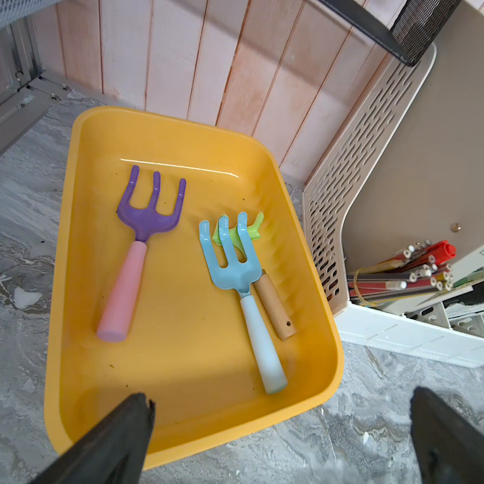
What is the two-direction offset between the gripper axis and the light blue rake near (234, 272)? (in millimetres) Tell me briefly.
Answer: It's 56 mm left and 91 mm down.
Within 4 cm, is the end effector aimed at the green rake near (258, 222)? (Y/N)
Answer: N.
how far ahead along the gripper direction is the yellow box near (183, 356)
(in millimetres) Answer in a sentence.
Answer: Projected onto the approach axis, the distance from the fingertips to the yellow box near (183, 356) comes to 140 mm.
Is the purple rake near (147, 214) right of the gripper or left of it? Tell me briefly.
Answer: The purple rake near (147, 214) lies to the gripper's left.
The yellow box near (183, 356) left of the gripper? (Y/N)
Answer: Y.
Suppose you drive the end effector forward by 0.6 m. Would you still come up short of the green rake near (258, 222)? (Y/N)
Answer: N.
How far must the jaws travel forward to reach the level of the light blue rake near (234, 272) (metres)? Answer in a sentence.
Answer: Along where the gripper points, the separation between its tips and the light blue rake near (234, 272) is 0.226 m.
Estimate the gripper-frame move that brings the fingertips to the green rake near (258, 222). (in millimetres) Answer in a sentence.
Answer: The gripper should go 30 mm left, 55 mm down and 295 mm forward.
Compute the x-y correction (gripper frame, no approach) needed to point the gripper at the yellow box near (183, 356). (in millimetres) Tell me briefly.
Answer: It's 98 mm left and 132 mm down.
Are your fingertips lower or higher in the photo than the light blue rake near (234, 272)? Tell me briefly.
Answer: The fingertips are lower in the photo.
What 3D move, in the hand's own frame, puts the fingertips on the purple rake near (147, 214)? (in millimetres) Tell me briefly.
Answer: Shift 162 mm left, 28 mm down and 253 mm forward.
